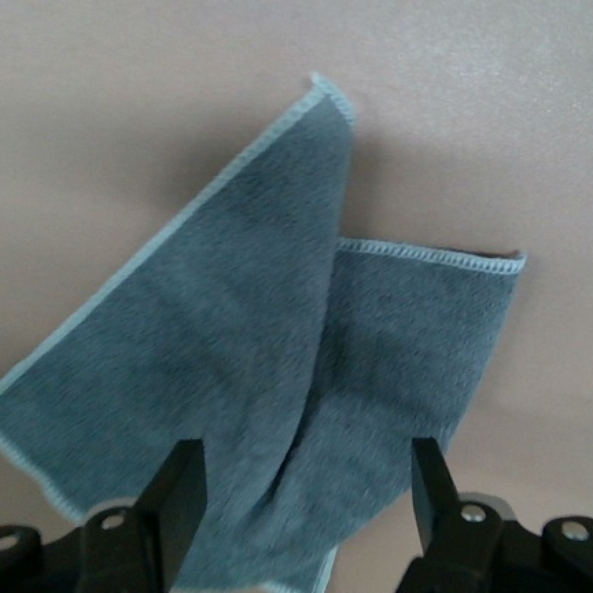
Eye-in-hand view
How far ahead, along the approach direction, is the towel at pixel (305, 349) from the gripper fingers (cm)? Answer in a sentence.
Counting only the direction the gripper points, the towel is ahead of the jaw tips by 6.1 centimeters.
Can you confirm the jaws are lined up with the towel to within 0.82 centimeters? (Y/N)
N.
